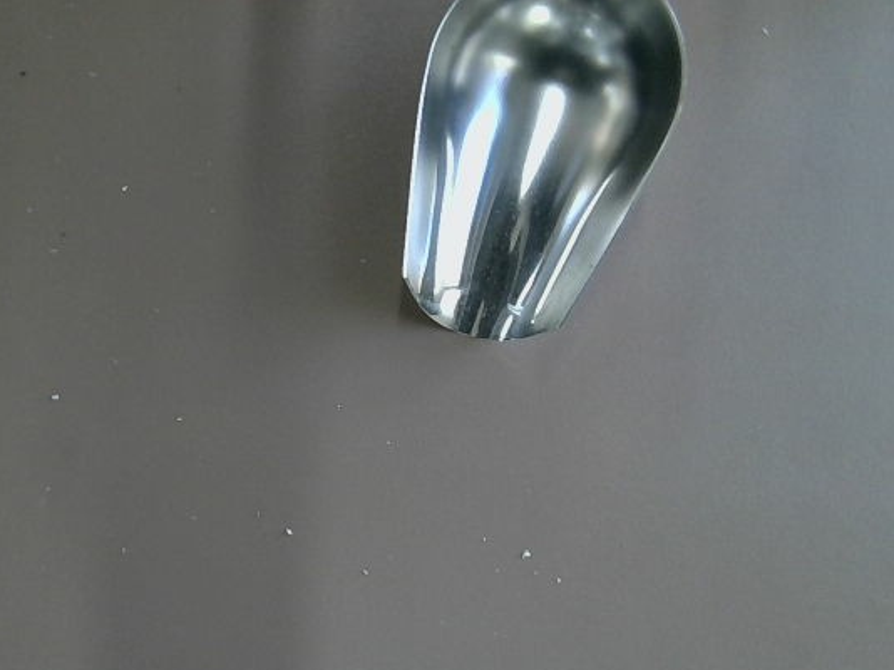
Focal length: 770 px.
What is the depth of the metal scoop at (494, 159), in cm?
29.9
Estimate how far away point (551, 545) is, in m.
0.333
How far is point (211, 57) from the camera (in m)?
0.337
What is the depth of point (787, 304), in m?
0.329
